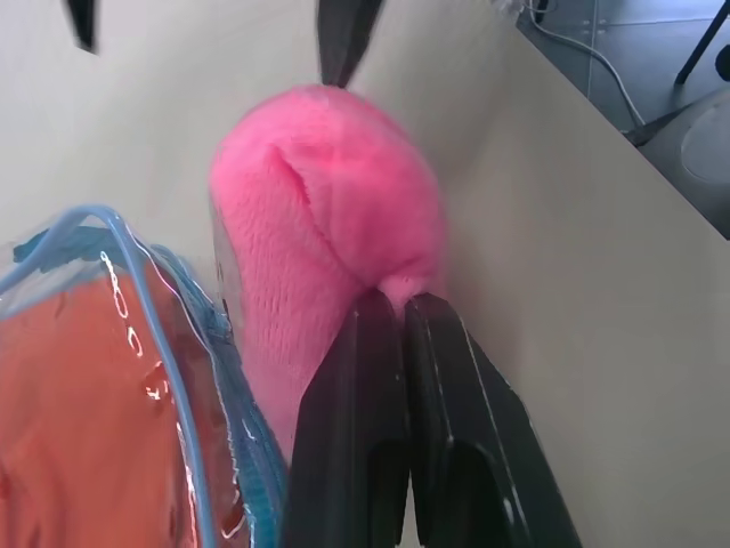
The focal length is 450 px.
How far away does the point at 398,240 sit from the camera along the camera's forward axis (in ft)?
0.28

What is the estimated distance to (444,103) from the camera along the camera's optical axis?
0.19 meters

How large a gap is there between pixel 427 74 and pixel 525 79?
42mm

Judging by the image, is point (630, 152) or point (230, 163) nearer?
point (230, 163)

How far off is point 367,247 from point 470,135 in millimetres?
112

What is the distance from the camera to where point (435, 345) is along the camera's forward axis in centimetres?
7.1

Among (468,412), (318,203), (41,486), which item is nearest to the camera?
(468,412)

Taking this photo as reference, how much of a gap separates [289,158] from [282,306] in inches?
1.14

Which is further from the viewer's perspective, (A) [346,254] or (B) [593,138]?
(B) [593,138]

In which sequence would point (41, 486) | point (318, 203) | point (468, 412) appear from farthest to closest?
point (41, 486)
point (318, 203)
point (468, 412)

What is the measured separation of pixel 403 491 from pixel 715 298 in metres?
0.11

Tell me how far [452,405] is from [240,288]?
54 millimetres

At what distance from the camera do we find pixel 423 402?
2.53 inches

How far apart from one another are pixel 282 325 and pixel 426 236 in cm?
3.4

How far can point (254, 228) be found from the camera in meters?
0.09

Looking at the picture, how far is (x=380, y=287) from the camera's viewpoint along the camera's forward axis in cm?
8.7

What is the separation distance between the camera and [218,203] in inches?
3.57

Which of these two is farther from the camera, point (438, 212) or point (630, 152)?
point (630, 152)

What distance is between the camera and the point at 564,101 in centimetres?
17.3

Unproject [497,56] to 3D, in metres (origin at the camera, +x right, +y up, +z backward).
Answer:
(0.058, 0.096, -0.195)

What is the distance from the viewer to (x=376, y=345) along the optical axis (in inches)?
2.82

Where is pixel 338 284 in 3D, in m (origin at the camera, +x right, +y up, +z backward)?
(-0.005, -0.002, -0.087)

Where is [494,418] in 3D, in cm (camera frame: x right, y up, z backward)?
(1.7, -1.9, -6.0)
